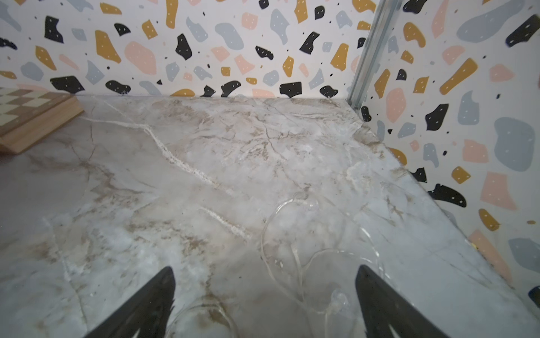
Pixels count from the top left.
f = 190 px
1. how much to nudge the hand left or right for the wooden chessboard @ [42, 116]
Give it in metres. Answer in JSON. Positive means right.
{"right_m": -0.333}
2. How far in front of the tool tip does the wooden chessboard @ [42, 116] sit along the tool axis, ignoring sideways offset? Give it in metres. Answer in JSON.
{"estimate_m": 0.216}
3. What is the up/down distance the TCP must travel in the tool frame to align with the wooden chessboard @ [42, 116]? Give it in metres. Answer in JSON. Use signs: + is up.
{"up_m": 0.026}
